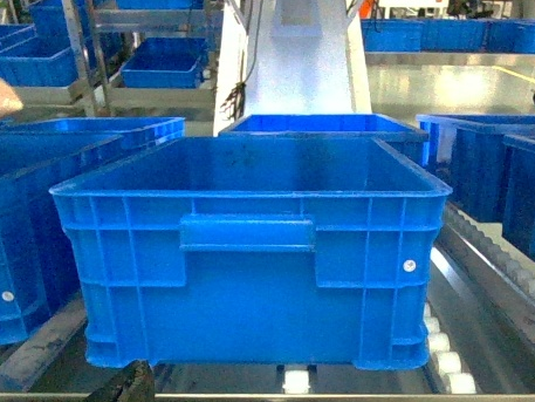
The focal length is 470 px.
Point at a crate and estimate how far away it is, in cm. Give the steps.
Location: (237, 250)
Endpoints: (73, 250), (428, 253)
Span in the image = √((428 − 73)² + (253 − 250)²) = 355 px
True span ≈ 29.2 cm
Distance = focal length × true span / span in the image = 470 × 29.2 / 355 = 38.7 cm
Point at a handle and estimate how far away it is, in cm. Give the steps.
Location: (205, 232)
Endpoints: (180, 233), (314, 233)
Span in the image = 314 − 180 = 134 px
True span ≈ 10.2 cm
Distance = focal length × true span / span in the image = 470 × 10.2 / 134 = 35.8 cm
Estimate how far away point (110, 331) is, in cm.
41.4
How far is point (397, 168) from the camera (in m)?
0.528
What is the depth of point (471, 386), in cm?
41.3
